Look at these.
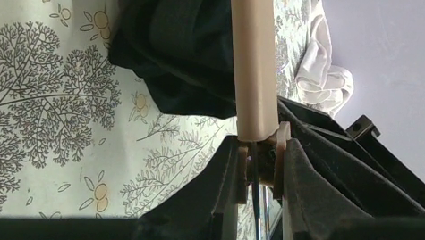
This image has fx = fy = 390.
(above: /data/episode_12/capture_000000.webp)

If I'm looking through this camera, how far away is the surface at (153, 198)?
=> about 28.0 cm
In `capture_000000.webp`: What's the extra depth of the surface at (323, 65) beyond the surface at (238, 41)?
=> about 56.7 cm
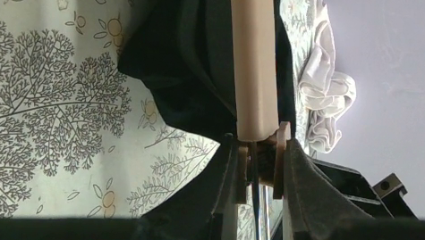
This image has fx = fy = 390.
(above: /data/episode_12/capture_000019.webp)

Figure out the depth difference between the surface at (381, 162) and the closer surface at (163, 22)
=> about 60.0 cm
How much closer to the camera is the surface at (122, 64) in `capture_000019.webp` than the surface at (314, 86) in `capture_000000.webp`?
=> 44.1 cm
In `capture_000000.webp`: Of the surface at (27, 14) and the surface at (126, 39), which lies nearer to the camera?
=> the surface at (27, 14)
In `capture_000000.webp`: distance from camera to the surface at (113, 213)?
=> about 24.3 cm
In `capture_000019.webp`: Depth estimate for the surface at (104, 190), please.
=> about 22.5 cm
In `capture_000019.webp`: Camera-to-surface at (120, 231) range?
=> about 3.6 cm
